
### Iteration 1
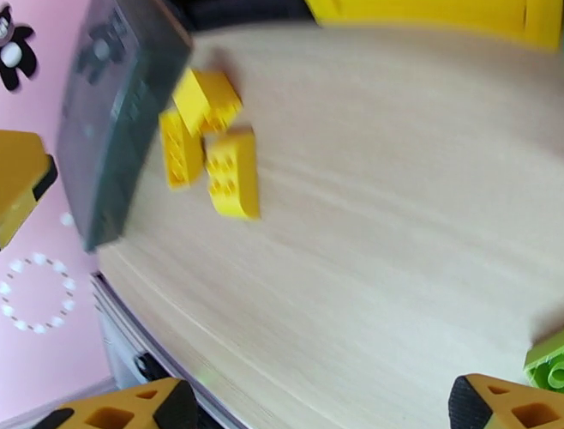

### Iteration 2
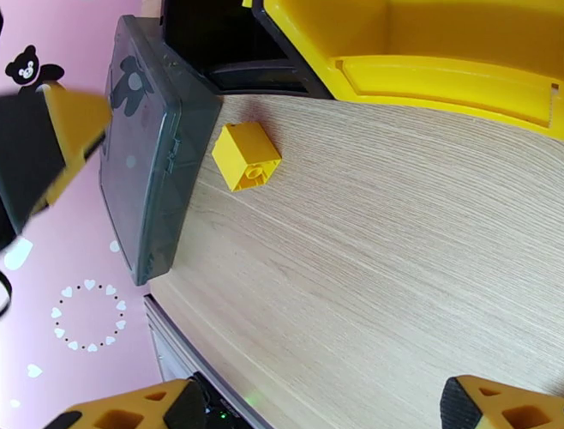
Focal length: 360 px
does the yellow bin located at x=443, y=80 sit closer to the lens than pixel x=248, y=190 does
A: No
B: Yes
B
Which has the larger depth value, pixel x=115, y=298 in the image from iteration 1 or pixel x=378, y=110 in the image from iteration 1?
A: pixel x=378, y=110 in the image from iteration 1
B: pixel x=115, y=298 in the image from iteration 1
B
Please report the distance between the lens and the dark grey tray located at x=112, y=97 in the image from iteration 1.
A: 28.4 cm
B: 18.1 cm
A
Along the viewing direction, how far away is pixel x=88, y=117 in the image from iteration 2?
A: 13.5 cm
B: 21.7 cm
A
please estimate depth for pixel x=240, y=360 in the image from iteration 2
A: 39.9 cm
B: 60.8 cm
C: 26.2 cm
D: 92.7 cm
A
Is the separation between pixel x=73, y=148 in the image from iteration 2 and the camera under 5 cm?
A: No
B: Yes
A
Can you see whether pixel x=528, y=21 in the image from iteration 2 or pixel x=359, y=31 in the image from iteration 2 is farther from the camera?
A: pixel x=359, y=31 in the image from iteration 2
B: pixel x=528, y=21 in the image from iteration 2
A
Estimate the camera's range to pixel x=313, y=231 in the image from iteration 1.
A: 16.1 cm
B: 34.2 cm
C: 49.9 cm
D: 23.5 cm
D
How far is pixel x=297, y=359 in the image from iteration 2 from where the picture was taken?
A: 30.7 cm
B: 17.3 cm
A
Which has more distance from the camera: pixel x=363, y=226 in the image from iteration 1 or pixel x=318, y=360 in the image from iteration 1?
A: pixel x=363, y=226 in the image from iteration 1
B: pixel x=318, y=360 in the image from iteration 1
B
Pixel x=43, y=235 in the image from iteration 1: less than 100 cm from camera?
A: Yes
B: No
A
